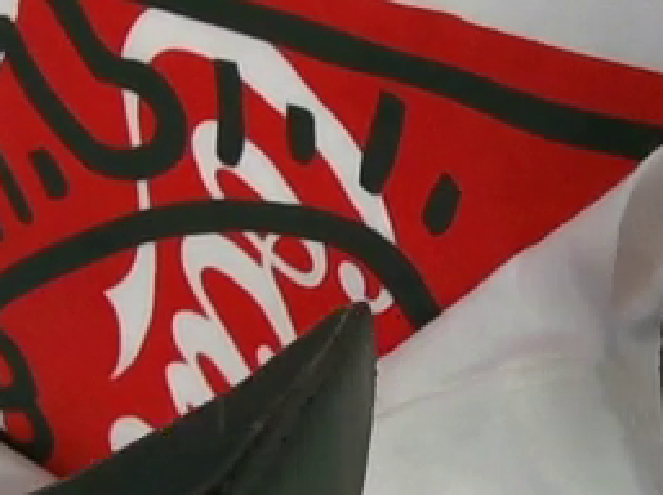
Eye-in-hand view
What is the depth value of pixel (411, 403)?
19.5 centimetres.

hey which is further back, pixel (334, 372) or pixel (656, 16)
Pixel (656, 16).

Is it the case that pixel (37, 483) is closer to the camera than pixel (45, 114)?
Nope.

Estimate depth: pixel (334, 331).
13.3 centimetres.

